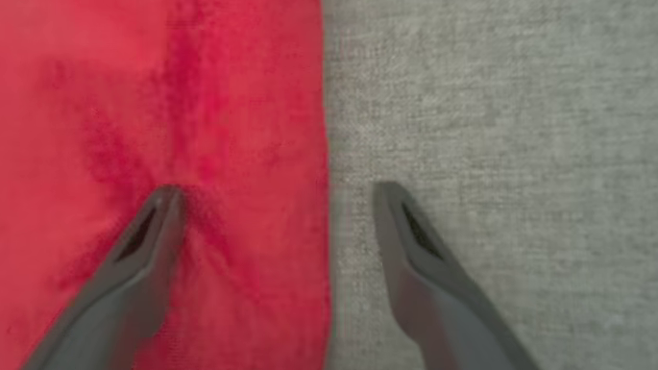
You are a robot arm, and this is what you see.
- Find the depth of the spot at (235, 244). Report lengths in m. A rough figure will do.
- The depth is 0.10 metres.
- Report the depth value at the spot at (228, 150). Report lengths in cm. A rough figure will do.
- Maybe 10 centimetres.
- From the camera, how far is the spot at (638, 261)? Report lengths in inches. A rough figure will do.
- 4 inches, roughly.
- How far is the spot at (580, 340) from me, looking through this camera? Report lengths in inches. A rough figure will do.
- Looks like 4 inches.
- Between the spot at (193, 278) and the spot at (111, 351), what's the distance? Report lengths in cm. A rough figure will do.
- 3 centimetres or so.
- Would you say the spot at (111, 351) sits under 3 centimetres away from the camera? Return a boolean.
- false
